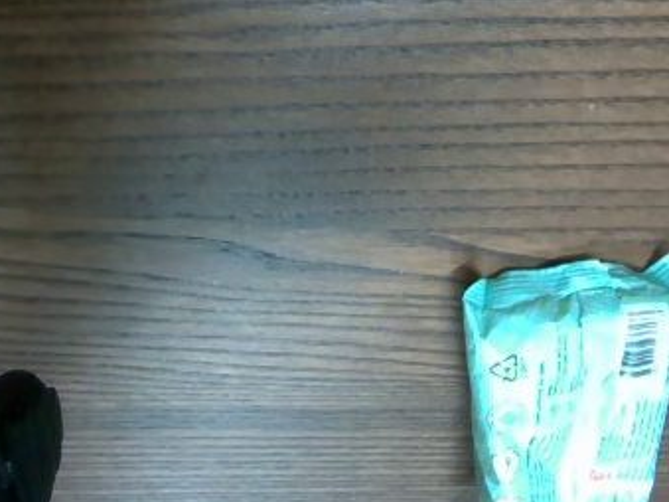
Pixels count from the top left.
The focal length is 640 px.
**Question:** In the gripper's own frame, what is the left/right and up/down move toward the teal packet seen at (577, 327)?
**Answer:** 7.0 centimetres right, then 5.6 centimetres down

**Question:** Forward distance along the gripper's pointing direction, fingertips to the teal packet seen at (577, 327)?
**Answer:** approx. 9.0 centimetres

